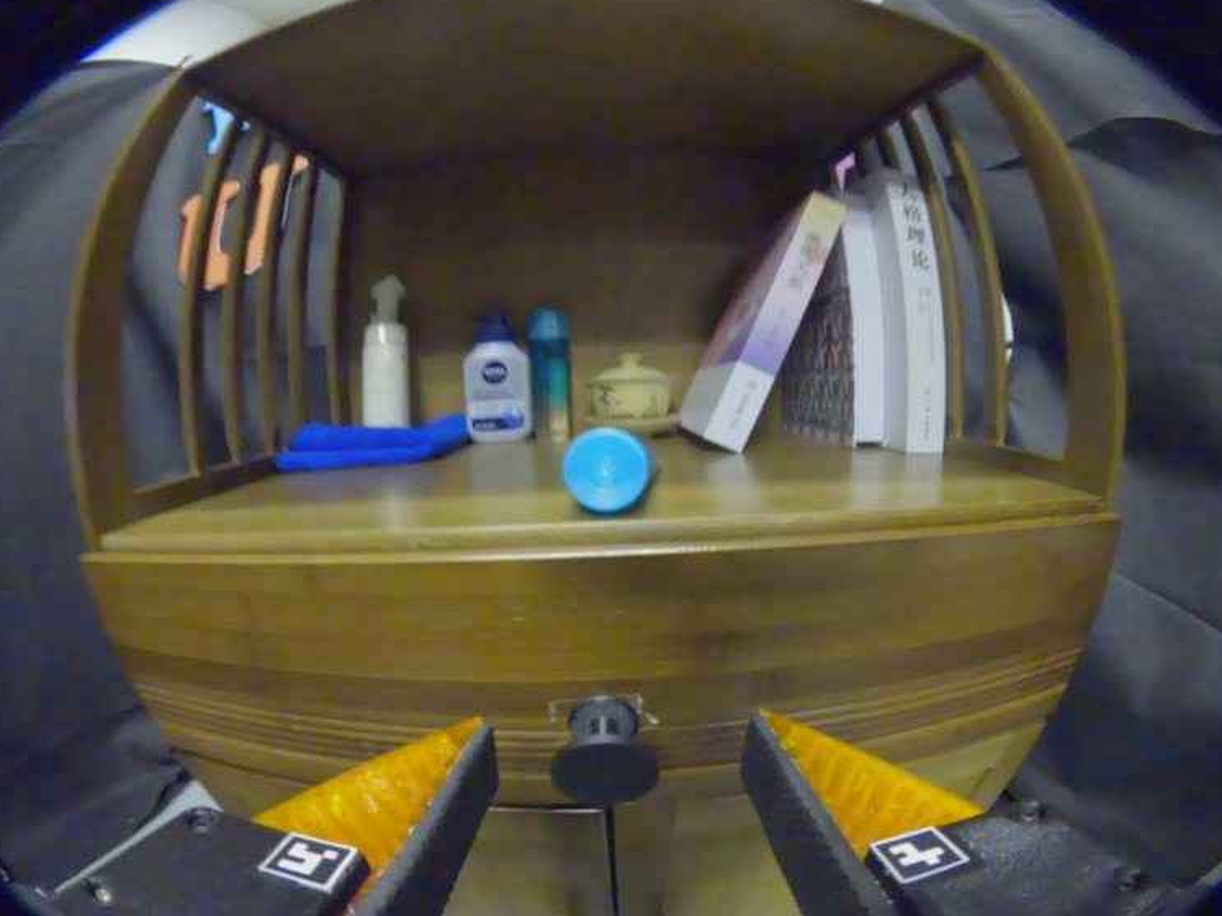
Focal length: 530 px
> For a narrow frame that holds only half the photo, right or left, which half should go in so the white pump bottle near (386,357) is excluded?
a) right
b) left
a
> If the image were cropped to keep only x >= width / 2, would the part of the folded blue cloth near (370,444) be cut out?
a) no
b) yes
b
